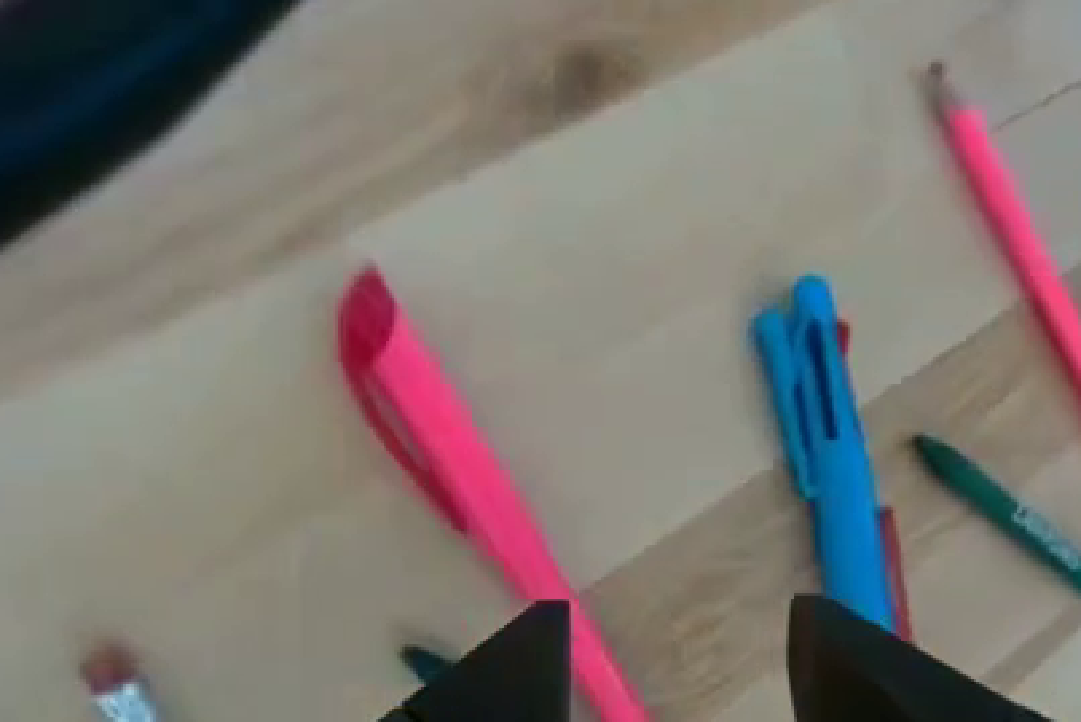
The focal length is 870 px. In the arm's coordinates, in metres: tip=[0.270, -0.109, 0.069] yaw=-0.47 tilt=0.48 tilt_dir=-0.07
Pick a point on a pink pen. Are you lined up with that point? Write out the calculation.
Pink pen: pixel (468, 495)
Spot straight below the gripper: (498, 527)
Offset right in the image: about -0.006 m
Offset up in the image: about 0.007 m
Image right, in the arm's axes = (cos(yaw), sin(yaw)) = (cos(-0.47), sin(-0.47)) = (0.892, -0.453)
Image up, in the arm's axes = (-sin(yaw), cos(yaw)) = (0.453, 0.892)
Move = offset right * image right + offset up * image up = -0.006 * (0.892, -0.453) + 0.007 * (0.453, 0.892) = (-0.002, 0.009) m
Target = tip + move = (0.270, -0.109) + (-0.002, 0.009) = (0.268, -0.100) m
Distance to move = sqrt((-0.002)^2 + 0.009^2) = 0.009 m
Lined up (within 0.02 m)? 0.009 < 0.02, so yes
